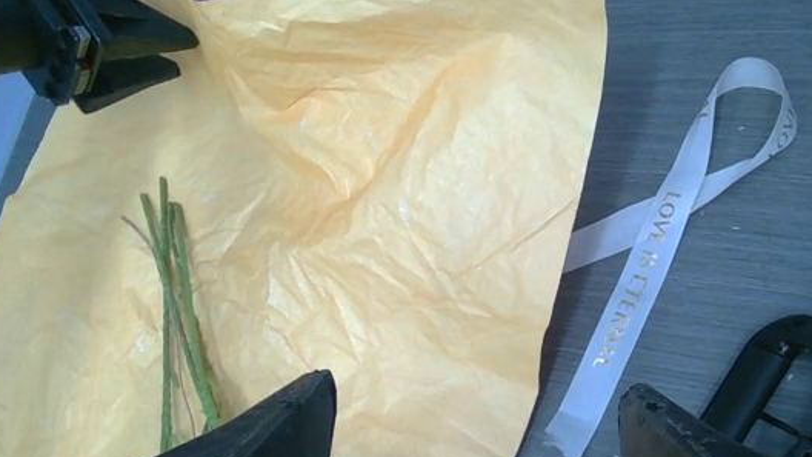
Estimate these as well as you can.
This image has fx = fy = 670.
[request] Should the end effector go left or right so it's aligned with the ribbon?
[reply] Hmm, right.
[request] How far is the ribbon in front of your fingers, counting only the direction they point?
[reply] About 8.6 inches.
